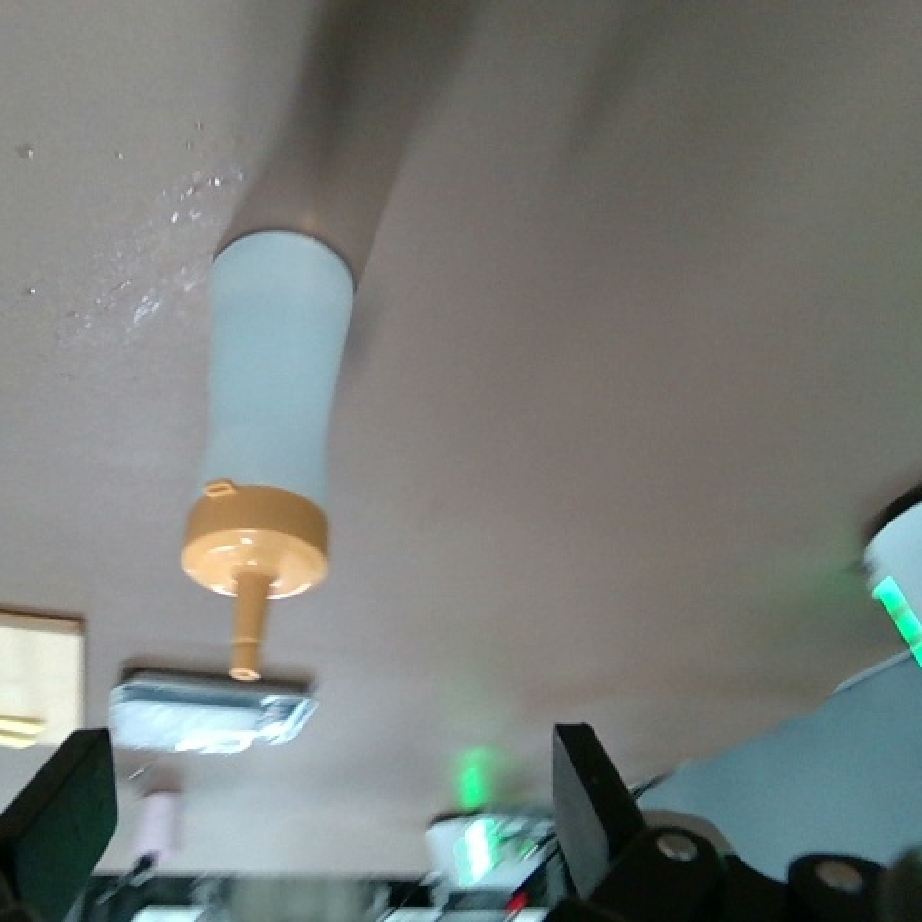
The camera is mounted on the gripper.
- Wrist camera up/down from the gripper's centerline toward the bottle @ (271, 385): Up
- lateral move to align with the bottle @ (271, 385): 32 millimetres to the left
- fingertips to the bottle @ (271, 385) along approach axis: 140 millimetres
